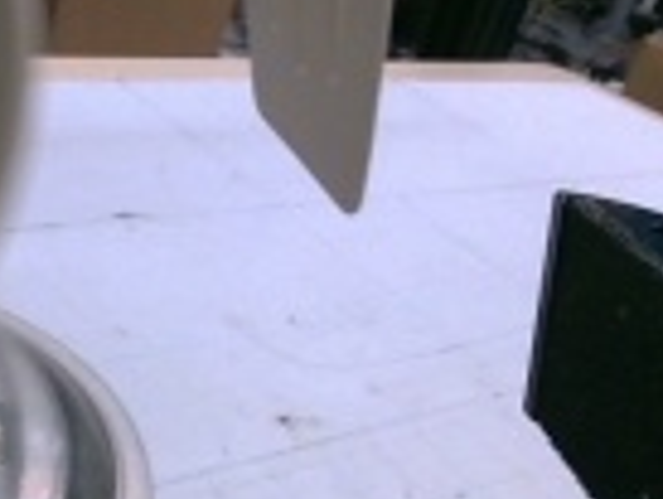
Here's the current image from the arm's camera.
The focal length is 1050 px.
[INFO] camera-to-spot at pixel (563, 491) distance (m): 0.33
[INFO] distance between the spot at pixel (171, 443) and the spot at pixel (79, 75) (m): 0.27
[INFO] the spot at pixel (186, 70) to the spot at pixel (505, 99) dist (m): 0.23
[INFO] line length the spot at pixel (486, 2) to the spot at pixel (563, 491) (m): 1.40
